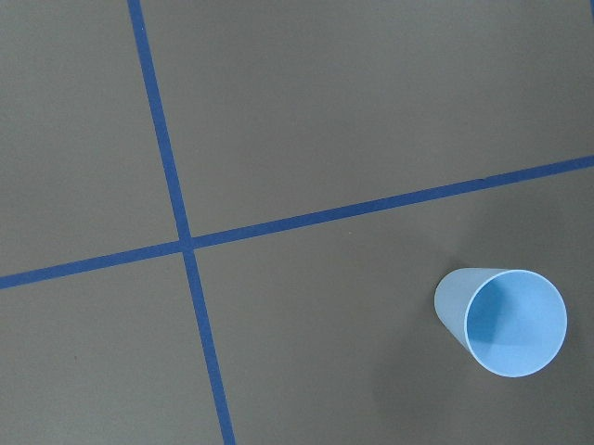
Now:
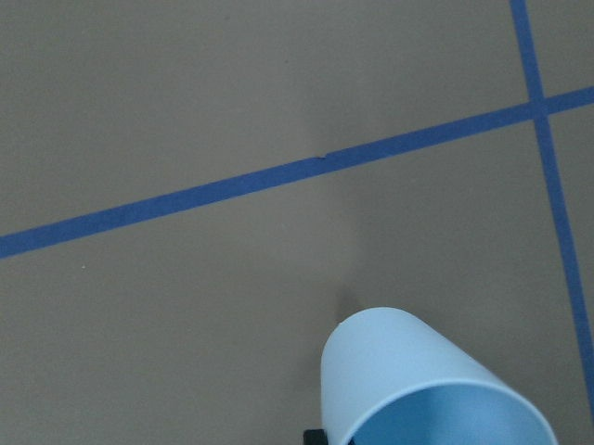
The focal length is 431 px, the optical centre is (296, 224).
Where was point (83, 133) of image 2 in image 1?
[353, 160]
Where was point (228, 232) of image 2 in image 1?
[426, 219]
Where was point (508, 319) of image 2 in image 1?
[591, 287]
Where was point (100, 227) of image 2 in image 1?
[358, 212]
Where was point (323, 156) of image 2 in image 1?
[483, 178]
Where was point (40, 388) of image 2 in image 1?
[320, 298]
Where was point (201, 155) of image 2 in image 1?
[415, 175]
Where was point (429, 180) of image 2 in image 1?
[546, 196]
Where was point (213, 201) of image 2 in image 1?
[419, 201]
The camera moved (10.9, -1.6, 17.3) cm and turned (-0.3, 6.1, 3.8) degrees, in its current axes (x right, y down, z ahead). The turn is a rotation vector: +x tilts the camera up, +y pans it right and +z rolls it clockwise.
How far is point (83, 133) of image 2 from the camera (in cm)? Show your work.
In image 1: (353, 160)
Lens distortion: small
Corrected for the turn = (353, 160) rotated by (0.3, -6.1, -3.8) degrees = (302, 156)
Disparity in x = 302 - 83 = 219 px
Pixels from centre = 302 - 296 = 6 px
Depth = (focal length × move right - pixels from centre × move ahead) / disparity = (431 × 10.9 - 6 × 17.3) / 219 = (4697.9 - 103.8) / 219 = 4594.1 / 219 = 21.0 cm
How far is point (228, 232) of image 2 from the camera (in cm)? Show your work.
In image 1: (426, 219)
Lens distortion: small
Corrected for the turn = (426, 219) rotated by (0.3, -6.1, -3.8) degrees = (377, 210)
Disparity in x = 377 - 228 = 149 px
Pixels from centre = 377 - 296 = 81 px
Depth = (focal length × move right - pixels from centre × move ahead) / disparity = (431 × 10.9 - 81 × 17.3) / 149 = (4697.9 - 1401.3) / 149 = 3296.6 / 149 = 22.1 cm
